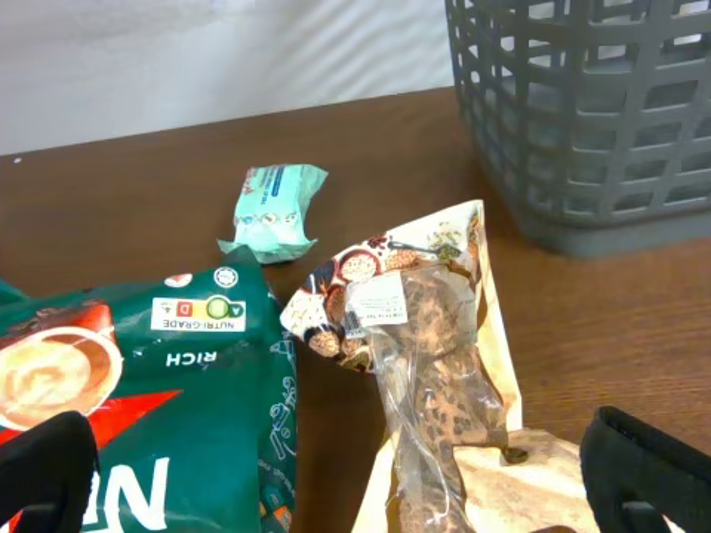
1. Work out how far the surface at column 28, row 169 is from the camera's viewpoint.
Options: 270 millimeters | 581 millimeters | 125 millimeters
581 millimeters
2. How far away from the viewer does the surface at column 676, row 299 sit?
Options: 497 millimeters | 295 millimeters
295 millimeters
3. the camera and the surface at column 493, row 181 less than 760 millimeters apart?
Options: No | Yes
Yes
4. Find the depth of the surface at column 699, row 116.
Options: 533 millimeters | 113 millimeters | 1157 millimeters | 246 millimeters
246 millimeters
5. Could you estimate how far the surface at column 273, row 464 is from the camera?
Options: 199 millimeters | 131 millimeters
199 millimeters
